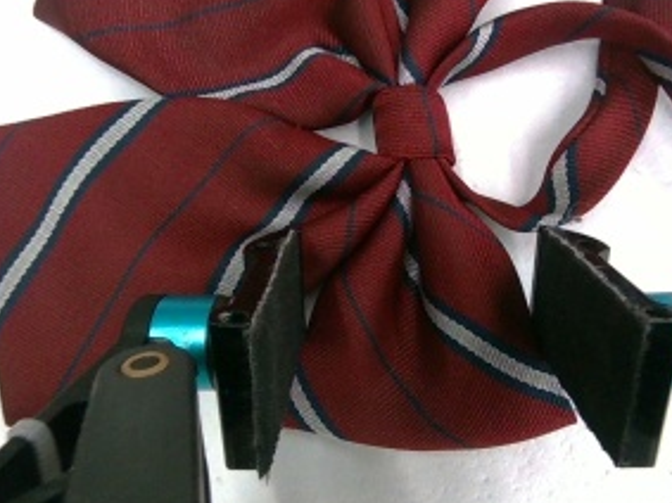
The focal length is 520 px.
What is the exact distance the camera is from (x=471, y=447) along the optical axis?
99 millimetres

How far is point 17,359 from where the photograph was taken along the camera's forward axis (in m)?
0.12

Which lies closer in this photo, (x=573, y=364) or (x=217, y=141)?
(x=573, y=364)

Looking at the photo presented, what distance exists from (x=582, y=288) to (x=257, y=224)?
6.6 centimetres

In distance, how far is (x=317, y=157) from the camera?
0.11 m

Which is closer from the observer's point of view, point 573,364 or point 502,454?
point 573,364

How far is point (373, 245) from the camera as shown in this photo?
0.10 meters

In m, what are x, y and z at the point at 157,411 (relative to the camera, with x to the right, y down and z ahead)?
(-0.018, 0.016, 0.053)

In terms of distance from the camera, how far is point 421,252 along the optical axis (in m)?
0.10

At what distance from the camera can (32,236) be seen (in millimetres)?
118

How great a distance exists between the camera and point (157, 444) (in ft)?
0.16

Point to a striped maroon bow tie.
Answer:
(338, 202)

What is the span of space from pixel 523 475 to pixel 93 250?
10.6 cm

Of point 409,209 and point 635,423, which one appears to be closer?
point 635,423

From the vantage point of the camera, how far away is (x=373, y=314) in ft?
0.34

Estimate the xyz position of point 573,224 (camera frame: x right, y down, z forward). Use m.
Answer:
(0.055, -0.006, 0.116)

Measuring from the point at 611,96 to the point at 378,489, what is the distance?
9.9cm
